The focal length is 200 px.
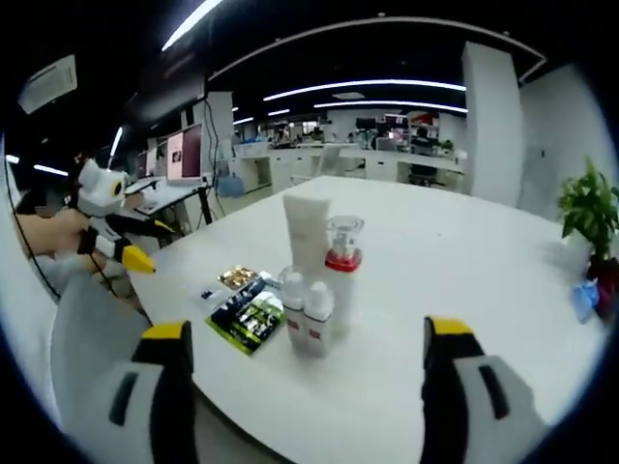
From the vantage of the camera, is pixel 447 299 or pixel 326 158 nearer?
pixel 447 299

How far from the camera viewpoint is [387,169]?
2.164m

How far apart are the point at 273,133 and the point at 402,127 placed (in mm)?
3419

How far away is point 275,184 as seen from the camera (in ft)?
10.243

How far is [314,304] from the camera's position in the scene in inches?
7.74

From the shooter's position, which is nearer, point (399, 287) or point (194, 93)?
point (399, 287)

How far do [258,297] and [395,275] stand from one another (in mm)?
263

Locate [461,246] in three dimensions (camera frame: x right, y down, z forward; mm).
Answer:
(410, 43, 425)

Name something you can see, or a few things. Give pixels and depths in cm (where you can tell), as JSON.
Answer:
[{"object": "tall white tube", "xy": [306, 234], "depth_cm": 23.5}, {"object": "clear red-collared bottle", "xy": [341, 268]}, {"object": "round white table", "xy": [464, 290], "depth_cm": 29.3}]

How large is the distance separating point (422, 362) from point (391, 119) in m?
5.199

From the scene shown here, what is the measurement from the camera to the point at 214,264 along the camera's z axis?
444 mm

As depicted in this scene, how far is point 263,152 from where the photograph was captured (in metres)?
3.502

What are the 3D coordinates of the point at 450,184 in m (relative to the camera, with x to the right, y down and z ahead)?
(2.378, -0.779, 2.715)

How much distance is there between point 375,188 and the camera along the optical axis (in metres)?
0.943

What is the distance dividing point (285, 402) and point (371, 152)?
3.159 meters

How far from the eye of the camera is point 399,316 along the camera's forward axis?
0.904 feet

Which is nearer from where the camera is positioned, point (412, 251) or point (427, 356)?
point (427, 356)

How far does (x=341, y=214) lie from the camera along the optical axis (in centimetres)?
66.8
